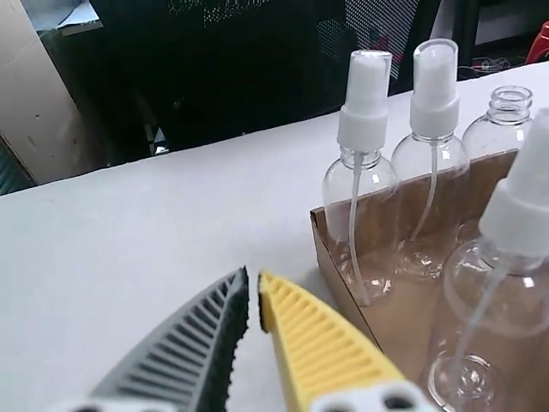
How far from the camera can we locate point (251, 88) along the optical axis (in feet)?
1.95

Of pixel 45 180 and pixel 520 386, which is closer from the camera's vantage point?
pixel 520 386

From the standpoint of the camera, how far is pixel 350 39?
1.848 feet

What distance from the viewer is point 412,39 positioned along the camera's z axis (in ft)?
1.91

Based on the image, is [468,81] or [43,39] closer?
[468,81]

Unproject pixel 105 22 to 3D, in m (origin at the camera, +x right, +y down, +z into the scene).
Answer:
(-0.228, -0.247, 0.523)

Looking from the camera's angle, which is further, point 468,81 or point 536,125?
point 468,81

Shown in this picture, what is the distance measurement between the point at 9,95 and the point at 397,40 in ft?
3.14

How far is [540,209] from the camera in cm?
12.0

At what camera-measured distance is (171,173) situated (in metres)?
0.42

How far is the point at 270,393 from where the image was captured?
0.706 ft

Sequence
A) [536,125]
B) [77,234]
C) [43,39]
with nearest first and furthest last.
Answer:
[536,125], [77,234], [43,39]

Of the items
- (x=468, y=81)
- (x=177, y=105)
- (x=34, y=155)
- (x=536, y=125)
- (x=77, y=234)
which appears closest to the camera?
(x=536, y=125)

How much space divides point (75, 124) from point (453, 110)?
54.54 inches

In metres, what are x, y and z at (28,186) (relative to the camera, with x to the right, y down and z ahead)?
(-0.634, -0.051, 1.001)

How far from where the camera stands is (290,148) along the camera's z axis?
16.76 inches

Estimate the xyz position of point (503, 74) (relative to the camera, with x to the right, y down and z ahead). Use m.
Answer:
(0.283, -0.164, 0.481)

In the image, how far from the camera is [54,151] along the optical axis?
1146mm

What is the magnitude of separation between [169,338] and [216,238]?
0.764 ft

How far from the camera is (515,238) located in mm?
128

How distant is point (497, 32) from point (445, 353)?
2.50 metres

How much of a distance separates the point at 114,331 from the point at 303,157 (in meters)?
0.24

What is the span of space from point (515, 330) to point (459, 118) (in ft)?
1.06
